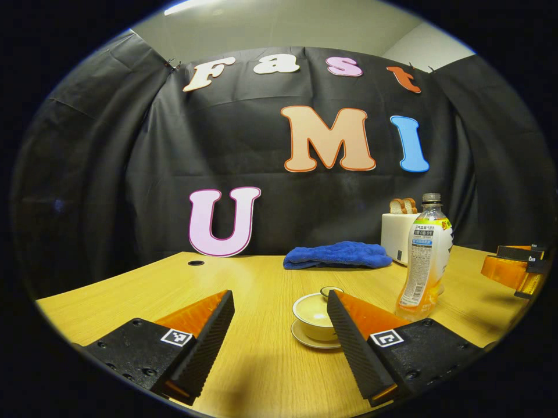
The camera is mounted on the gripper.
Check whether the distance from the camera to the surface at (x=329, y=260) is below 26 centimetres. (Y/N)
N.
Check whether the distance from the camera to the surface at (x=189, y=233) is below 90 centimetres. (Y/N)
Y.
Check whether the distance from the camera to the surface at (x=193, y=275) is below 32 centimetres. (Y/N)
N.
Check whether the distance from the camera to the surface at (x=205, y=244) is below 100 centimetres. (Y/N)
Y.
